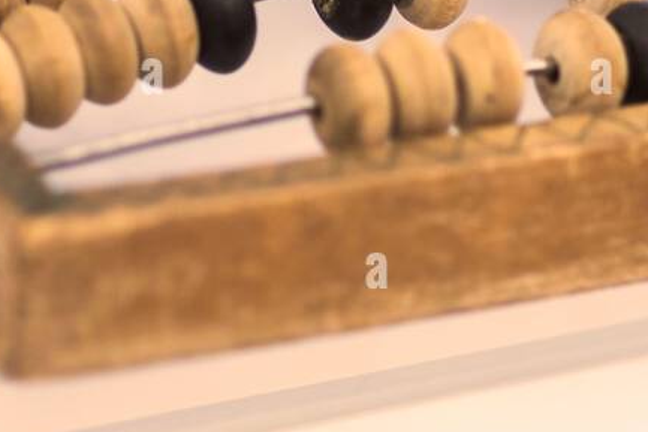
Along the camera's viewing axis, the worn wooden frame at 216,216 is 47.9cm out.
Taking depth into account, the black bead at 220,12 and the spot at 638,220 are 7.7cm apart.
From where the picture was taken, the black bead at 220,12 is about 53.5cm away.
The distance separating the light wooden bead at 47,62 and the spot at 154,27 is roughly 2.1cm.
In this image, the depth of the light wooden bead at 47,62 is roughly 52.2cm.
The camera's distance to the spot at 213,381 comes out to 52.7cm.
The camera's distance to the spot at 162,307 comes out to 48.1cm.
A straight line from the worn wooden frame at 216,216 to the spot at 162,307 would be 1.6cm long.
